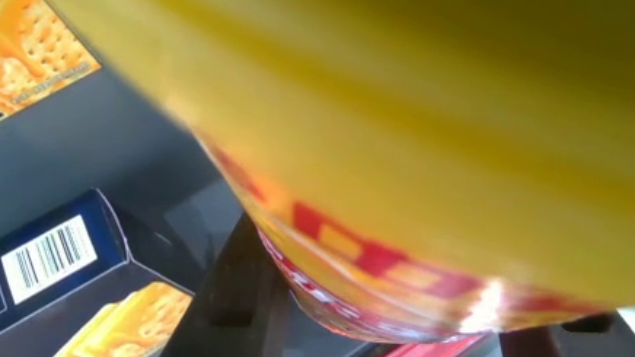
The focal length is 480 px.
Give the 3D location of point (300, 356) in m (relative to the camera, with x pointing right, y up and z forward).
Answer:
(-0.008, -0.092, 0.240)

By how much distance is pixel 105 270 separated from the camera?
16.2 centimetres

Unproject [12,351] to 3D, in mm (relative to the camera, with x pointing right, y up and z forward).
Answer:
(-108, -61, 169)

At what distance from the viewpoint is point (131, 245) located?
0.171 m

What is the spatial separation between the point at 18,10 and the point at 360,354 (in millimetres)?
260

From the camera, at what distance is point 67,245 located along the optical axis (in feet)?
0.549

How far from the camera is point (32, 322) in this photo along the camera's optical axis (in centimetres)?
16.1

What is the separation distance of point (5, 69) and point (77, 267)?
0.187 metres

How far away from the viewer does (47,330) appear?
0.170 metres

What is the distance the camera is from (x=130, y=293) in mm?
179

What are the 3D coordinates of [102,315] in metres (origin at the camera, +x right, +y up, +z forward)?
(-0.081, -0.052, 0.180)

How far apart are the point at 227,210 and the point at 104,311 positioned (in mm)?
103

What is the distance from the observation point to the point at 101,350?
0.671 ft

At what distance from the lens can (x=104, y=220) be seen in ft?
0.557

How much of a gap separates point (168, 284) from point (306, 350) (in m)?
0.086

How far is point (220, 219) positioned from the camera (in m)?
0.270
